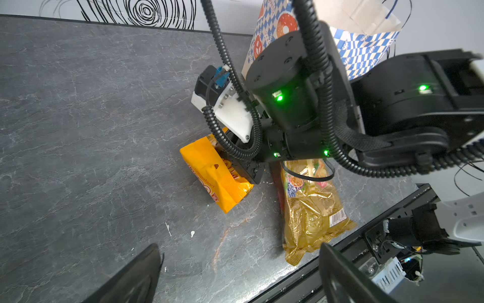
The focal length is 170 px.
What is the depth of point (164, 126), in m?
0.391
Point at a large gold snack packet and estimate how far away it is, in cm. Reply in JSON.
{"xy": [316, 220], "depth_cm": 34.5}
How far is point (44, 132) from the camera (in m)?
0.315
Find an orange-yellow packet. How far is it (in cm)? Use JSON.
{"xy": [227, 187], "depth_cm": 25.7}
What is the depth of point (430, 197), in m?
0.569
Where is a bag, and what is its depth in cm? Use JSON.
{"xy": [368, 13], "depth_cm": 37.6}
